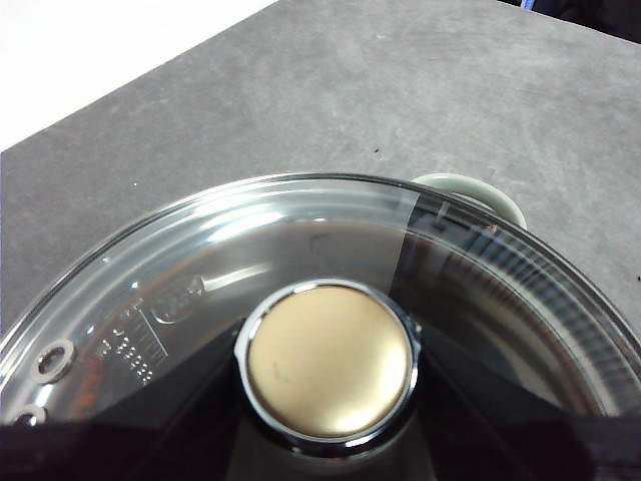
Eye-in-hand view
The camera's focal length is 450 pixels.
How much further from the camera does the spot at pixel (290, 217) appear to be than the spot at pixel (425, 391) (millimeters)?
Depth-wise, the spot at pixel (290, 217) exceeds the spot at pixel (425, 391) by 73 millimeters.
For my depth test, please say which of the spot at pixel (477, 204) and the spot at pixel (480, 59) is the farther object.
Of the spot at pixel (477, 204) and the spot at pixel (480, 59), the one sitting further away is the spot at pixel (480, 59).
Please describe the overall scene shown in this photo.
A transparent lid with a round knob fills the lower part of the view, and dark, blurred shapes appear along the bottom edge. Behind it is a grey surface with a pale green rounded object partly hidden by the lid's rim. A bright white area occupies the upper left corner.
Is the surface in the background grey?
Yes, the surface in the background is grey.
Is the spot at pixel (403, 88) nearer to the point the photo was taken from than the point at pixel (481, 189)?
No
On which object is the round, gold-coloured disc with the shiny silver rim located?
On the transparent lid.
